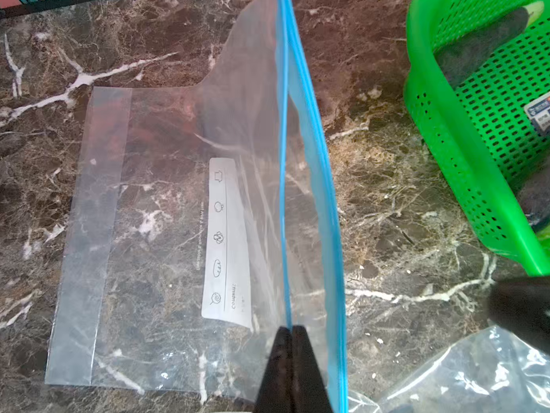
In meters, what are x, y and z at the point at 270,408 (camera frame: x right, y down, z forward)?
(-0.001, 0.044, 0.065)

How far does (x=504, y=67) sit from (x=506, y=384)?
0.967 feet

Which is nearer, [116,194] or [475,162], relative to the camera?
[475,162]

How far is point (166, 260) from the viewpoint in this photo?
10.58 inches

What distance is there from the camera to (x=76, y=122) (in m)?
0.285

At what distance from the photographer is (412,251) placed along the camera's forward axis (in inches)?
10.14

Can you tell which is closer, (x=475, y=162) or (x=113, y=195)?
(x=475, y=162)

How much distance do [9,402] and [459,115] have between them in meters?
0.431

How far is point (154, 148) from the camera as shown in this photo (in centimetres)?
27.9

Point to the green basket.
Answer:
(453, 157)

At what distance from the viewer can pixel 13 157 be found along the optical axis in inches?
11.21

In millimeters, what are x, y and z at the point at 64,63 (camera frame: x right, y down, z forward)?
(-224, -144, 291)

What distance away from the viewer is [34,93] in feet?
0.951

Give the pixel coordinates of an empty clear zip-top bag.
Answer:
(163, 226)

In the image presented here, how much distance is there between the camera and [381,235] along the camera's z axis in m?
0.260

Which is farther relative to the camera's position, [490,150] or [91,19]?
[91,19]

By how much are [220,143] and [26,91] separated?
211mm

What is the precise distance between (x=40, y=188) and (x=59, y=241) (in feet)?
0.180

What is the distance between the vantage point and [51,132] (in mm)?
285
